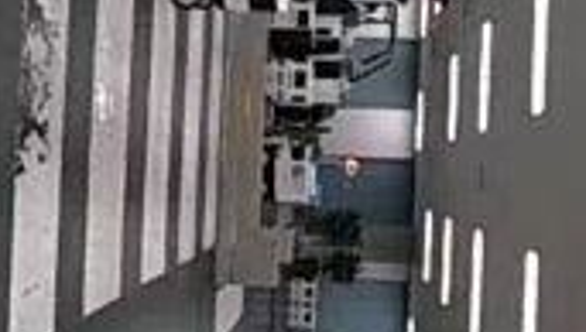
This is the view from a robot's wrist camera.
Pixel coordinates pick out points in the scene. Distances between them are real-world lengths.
How far do you reckon the point at (173, 46) is from the point at (35, 97)?
2.06 m

How far does the point at (368, 138) lie from the point of view of this shot?
14.11 m

I need to know which of the point at (101, 29) and the point at (563, 282) is farther from the camera.
the point at (563, 282)

